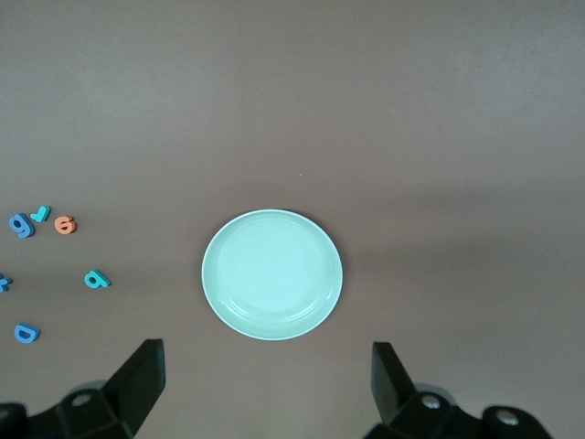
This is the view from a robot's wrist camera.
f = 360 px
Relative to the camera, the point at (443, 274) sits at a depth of 518 millimeters.
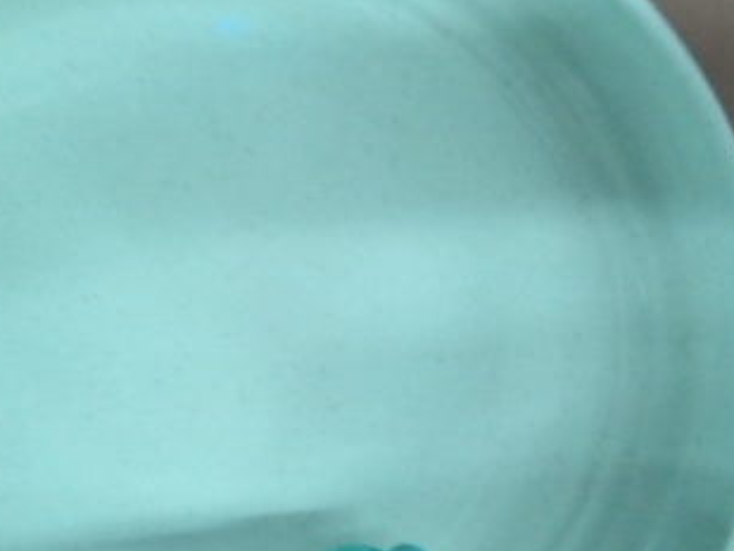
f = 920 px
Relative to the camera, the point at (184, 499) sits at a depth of 171 millimeters.
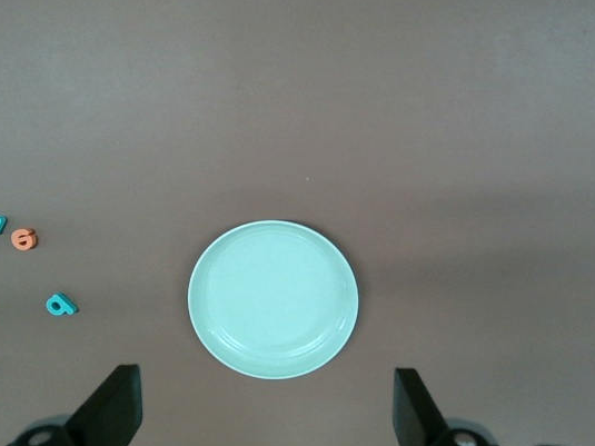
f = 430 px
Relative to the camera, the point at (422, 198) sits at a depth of 494 millimeters.
